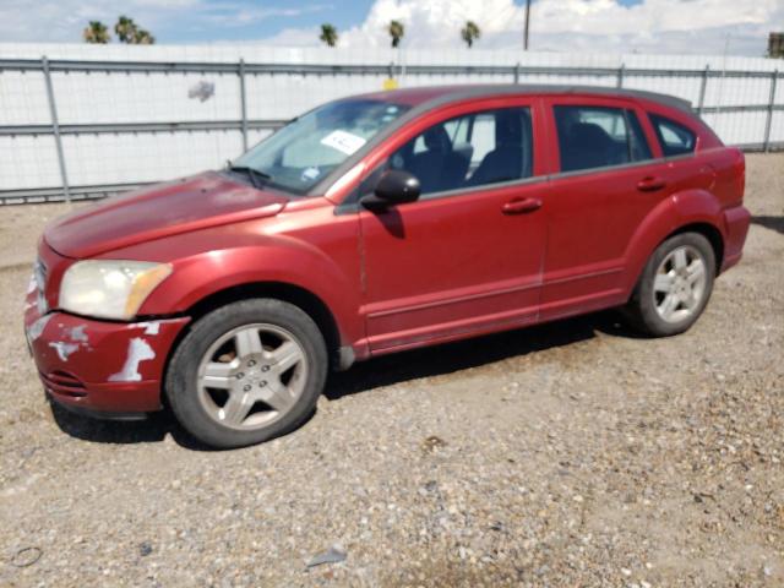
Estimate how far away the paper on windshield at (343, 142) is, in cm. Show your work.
Edges: (320, 141), (366, 140)
True span ~ 25.7 cm
Span in the image = sqrt((366 - 320)**2 + (141 - 140)**2) = 46 px
Focal length ~ 660 px
Distance from the camera = focal length * true span / span in the image = 660 * 25.7 / 46 = 368.7 cm
